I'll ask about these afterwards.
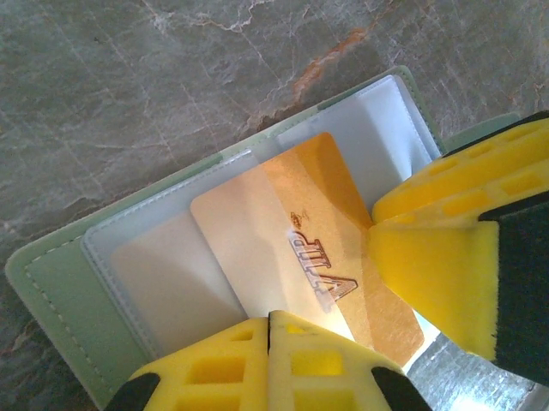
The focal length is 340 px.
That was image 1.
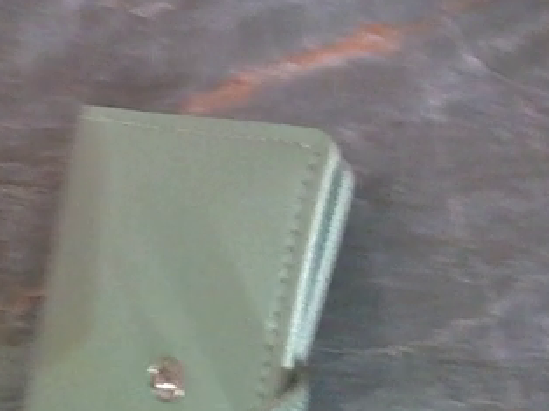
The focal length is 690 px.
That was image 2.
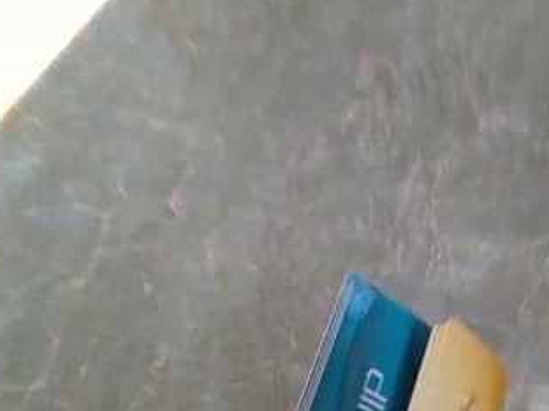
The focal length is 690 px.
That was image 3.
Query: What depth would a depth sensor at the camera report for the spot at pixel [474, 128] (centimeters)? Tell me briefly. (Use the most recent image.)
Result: About 38.0 cm from the camera.
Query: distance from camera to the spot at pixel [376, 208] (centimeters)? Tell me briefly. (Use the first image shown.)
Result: Close to 11.9 cm.
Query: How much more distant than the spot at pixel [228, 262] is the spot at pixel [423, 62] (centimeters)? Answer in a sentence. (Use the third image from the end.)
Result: I'd say 7.0 cm.
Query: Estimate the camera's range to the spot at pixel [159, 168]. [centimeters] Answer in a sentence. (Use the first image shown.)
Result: I'd estimate 9.6 cm.
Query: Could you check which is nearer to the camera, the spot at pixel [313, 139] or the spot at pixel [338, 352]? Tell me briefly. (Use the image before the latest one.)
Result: The spot at pixel [313, 139].
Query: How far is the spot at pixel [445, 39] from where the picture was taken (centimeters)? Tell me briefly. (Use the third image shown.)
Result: Somewhere near 41.8 cm.
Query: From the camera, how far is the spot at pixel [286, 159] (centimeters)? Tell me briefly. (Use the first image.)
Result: Close to 10.6 cm.
